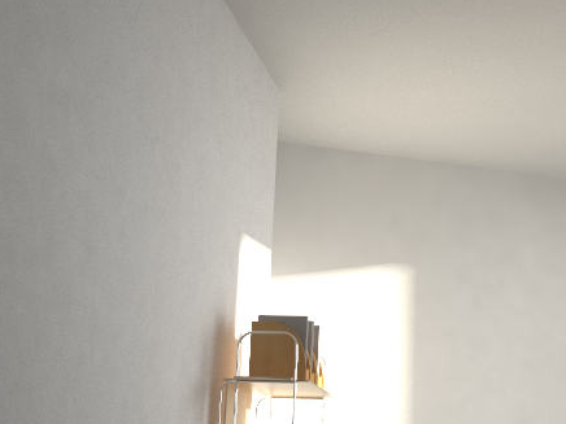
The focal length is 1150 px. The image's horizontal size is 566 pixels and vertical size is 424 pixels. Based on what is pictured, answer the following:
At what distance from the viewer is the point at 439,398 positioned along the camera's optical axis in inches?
260

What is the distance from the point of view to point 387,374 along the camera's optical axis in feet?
21.6

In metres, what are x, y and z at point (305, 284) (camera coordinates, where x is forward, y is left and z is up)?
(6.59, -0.13, -0.42)

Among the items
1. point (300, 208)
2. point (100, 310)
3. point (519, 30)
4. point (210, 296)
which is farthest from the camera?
point (300, 208)

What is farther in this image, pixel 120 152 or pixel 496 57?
pixel 496 57

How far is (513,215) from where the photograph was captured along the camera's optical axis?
23.0 ft

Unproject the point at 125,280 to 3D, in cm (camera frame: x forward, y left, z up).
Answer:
(377, 52, -23)

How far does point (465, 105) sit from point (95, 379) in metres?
3.16

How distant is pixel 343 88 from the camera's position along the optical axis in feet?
19.4

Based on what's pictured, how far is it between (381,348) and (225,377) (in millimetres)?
1885

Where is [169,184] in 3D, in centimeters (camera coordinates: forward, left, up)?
(422, 42, 10)

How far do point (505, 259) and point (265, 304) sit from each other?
195 centimetres

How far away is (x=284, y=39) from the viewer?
5.34 meters

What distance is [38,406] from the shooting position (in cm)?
312

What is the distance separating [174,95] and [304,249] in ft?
8.19

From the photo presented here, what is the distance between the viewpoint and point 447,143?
6655 millimetres

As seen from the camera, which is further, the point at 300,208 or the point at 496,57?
the point at 300,208

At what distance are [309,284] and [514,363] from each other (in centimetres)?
131

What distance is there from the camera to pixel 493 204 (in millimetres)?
7005

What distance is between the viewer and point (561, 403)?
6.79 metres

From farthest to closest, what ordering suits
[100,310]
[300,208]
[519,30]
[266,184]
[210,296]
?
1. [300,208]
2. [266,184]
3. [519,30]
4. [210,296]
5. [100,310]

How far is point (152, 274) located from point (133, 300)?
21cm

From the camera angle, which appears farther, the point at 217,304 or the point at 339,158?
the point at 339,158
